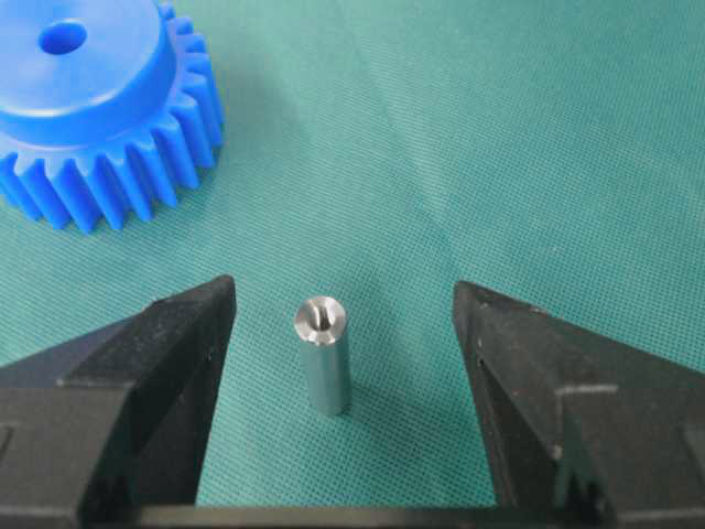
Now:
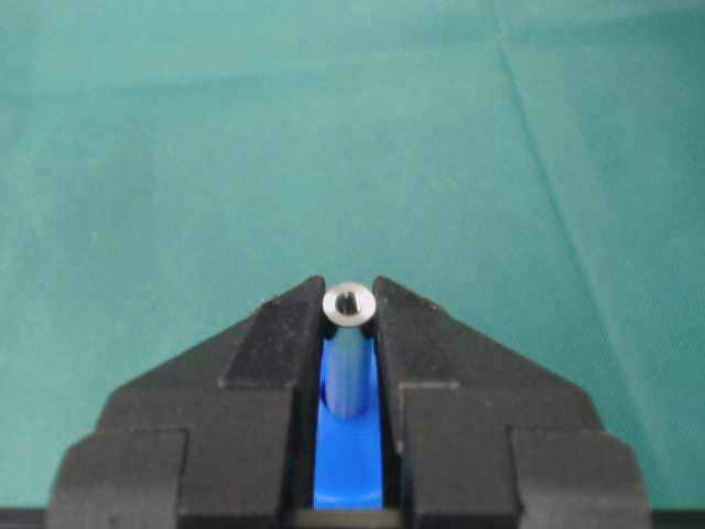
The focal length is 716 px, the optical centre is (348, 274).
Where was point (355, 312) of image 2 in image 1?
moved
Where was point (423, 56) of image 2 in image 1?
out of view
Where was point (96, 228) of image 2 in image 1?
out of view
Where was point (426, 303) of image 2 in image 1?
on the gripper
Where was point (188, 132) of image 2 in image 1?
out of view
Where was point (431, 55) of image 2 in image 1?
out of view
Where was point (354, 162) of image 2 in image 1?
out of view
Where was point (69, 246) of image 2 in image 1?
out of view
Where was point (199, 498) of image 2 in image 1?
on the gripper
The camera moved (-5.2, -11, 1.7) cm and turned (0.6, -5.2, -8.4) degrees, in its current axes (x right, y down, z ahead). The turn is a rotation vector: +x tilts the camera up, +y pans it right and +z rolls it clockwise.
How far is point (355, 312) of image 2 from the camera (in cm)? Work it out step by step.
In image 1: it moved, so can't triangulate
Depth by eye ≈ 14.5 cm
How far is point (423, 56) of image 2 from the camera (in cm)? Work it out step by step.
In image 1: out of view, so can't triangulate
Depth by eye ≈ 32.5 cm
